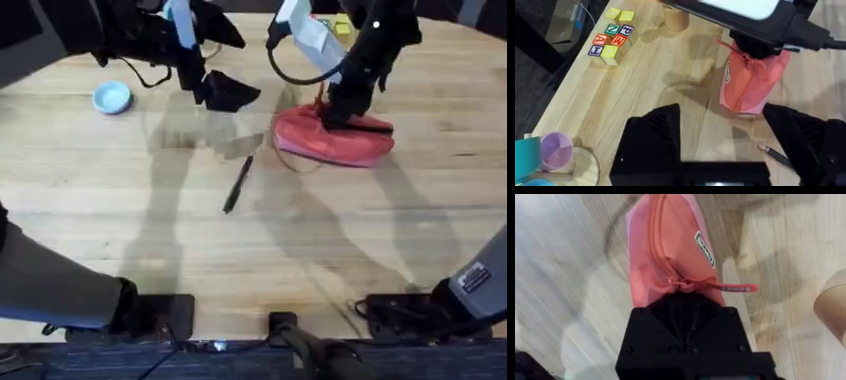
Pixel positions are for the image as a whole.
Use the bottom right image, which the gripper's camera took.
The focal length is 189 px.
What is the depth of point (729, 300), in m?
0.26
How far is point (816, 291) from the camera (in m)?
0.24
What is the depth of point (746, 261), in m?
0.23
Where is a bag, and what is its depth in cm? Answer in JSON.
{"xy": [665, 246], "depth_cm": 16.9}
